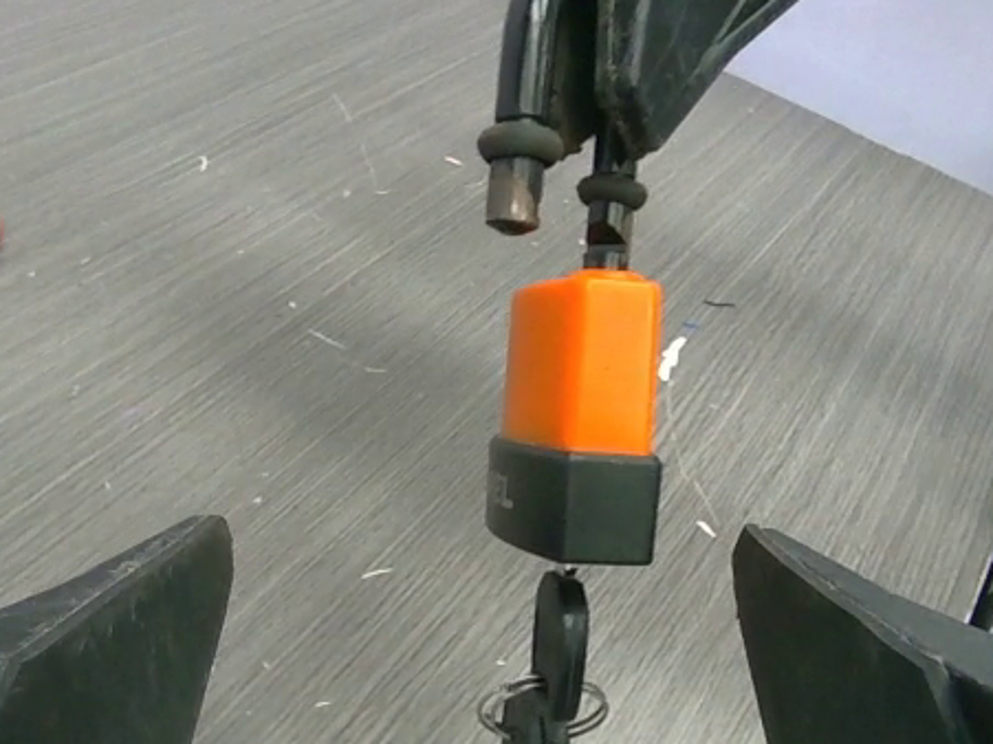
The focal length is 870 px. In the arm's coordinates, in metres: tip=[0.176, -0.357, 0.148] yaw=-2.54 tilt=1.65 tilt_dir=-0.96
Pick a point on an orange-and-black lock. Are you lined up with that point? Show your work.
Orange-and-black lock: at (573, 465)
Where the gripper would land if lowered vertically: (480, 540)
Error right in the image ≈ 0.008 m
Error up in the image ≈ -0.011 m, ignoring height (the point only appears above the landing spot because of the viewpoint)
Image right, in the arm's axes = (cos(yaw), sin(yaw)) = (cos(-2.54), sin(-2.54)) = (-0.824, -0.566)
Image up, in the arm's axes = (-sin(yaw), cos(yaw)) = (0.566, -0.824)
Move = error right * image right + error up * image up = 0.008 * (-0.824, -0.566) + (-0.011) * (0.566, -0.824) = (-0.013, 0.005) m
Target = tip + move = (0.176, -0.357) + (-0.013, 0.005) = (0.163, -0.352) m
Distance to move = sqrt((-0.013)^2 + 0.005^2) = 0.014 m
Lined up (within 0.02 m)? 0.014 < 0.02, so yes
